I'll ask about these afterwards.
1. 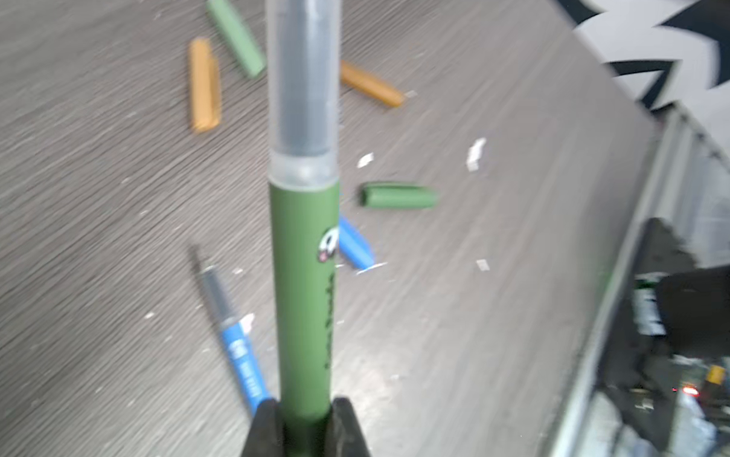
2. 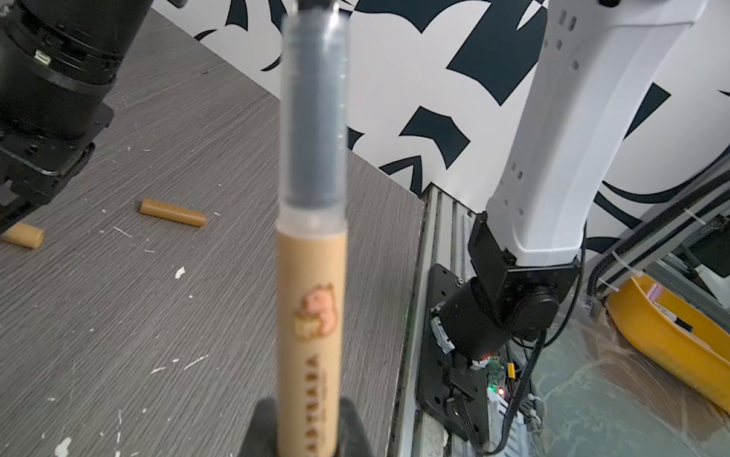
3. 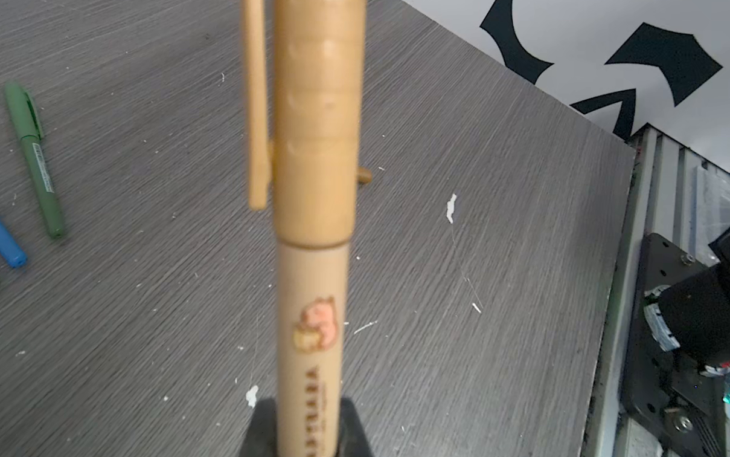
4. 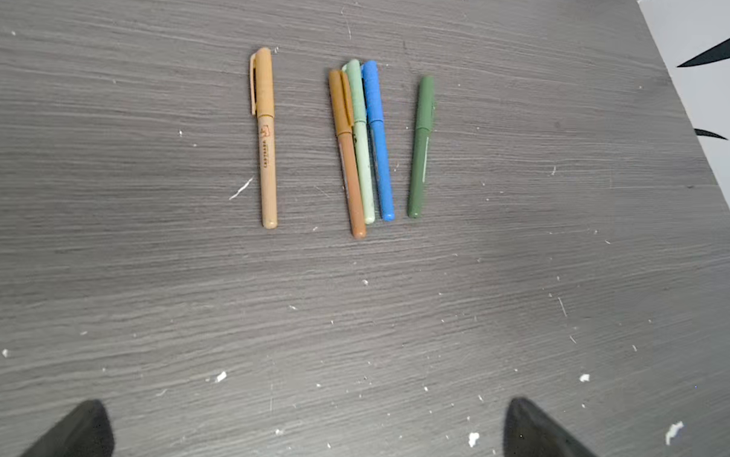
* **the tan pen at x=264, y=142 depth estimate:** 11.4 inches
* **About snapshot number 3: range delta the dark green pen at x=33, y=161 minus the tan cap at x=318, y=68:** 7.7 inches
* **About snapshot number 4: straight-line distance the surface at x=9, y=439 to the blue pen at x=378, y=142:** 11.8 inches
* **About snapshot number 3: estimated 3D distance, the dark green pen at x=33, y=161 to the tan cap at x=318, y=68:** 11.8 inches
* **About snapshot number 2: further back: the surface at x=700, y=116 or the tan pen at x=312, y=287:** The surface at x=700, y=116
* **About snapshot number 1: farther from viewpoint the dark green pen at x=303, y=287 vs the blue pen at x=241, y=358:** The blue pen
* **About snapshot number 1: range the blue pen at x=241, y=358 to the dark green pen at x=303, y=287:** 6.0 inches
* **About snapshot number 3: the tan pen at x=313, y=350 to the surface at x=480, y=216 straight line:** 13.9 inches
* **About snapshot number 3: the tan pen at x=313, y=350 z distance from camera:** 2.6 inches
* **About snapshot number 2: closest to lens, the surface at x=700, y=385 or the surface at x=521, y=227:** The surface at x=521, y=227
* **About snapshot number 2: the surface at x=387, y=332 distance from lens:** 16.5 inches
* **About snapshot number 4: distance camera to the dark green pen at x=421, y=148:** 14.5 inches
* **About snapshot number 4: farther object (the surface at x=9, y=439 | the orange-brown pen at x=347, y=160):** The orange-brown pen at x=347, y=160
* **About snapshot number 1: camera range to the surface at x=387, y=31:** 13.5 inches
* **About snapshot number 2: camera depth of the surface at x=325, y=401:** 2.8 inches
